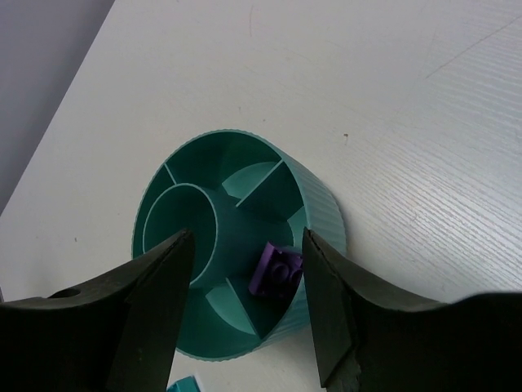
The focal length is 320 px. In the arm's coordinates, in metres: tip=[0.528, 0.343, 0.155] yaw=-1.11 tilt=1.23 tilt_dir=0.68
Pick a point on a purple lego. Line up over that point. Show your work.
Purple lego: at (278, 273)
Going straight down, the gripper lands at: (337, 260)
Gap right in the picture: about -0.016 m
Gap up in the picture: about -0.013 m
Picture right, in the arm's axes = (cos(yaw), sin(yaw)) = (cos(-1.11), sin(-1.11)) = (0.445, -0.896)
Picture up, in the arm's axes = (-sin(yaw), cos(yaw)) = (0.896, 0.445)
Move = gap right * picture right + gap up * picture up = -0.016 * (0.445, -0.896) + (-0.013) * (0.896, 0.445) = (-0.019, 0.009) m
New position = tip + move = (0.528, 0.343) + (-0.019, 0.009) = (0.509, 0.352) m
Length of the move = sqrt((-0.019)^2 + 0.009^2) = 0.021 m
Already lined up (within 0.02 m)? 0.021 >= 0.02, so no
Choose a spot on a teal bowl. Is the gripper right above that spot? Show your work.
Teal bowl: at (229, 187)
Going straight down, the gripper lands at: (337, 260)
Gap right in the picture: about -0.084 m
Gap up in the picture: about 0.065 m
Picture right, in the arm's axes = (cos(yaw), sin(yaw)) = (cos(-1.11), sin(-1.11)) = (0.445, -0.896)
Picture up, in the arm's axes = (-sin(yaw), cos(yaw)) = (0.896, 0.445)
Move = gap right * picture right + gap up * picture up = -0.084 * (0.445, -0.896) + 0.065 * (0.896, 0.445) = (0.021, 0.104) m
New position = tip + move = (0.528, 0.343) + (0.021, 0.104) = (0.549, 0.447) m
Length of the move = sqrt(0.021^2 + 0.104^2) = 0.106 m
Lined up (within 0.02 m)? 0.106 >= 0.02, so no
